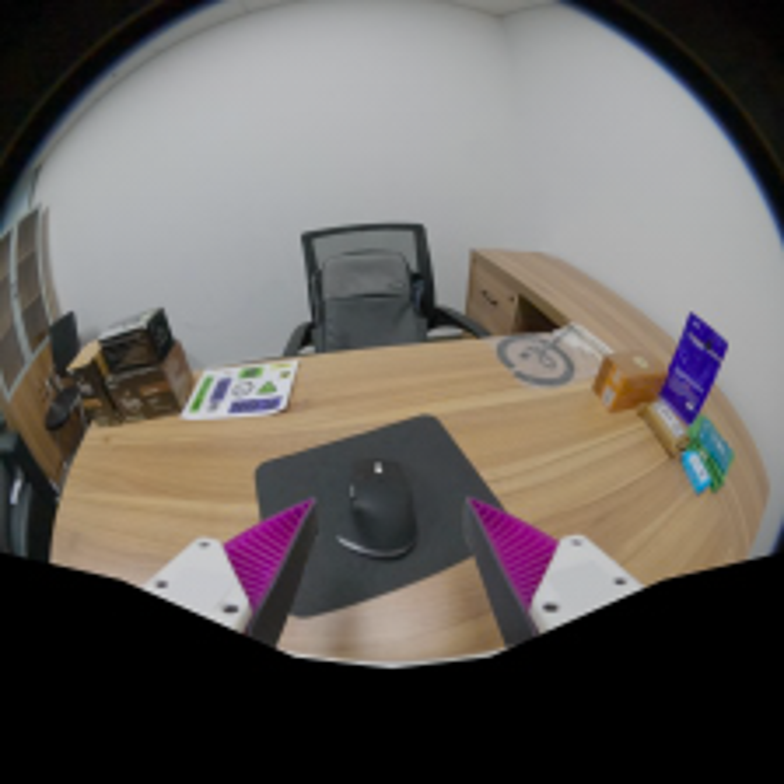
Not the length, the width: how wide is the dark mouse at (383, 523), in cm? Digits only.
5.8
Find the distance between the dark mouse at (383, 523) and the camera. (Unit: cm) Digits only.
27.1
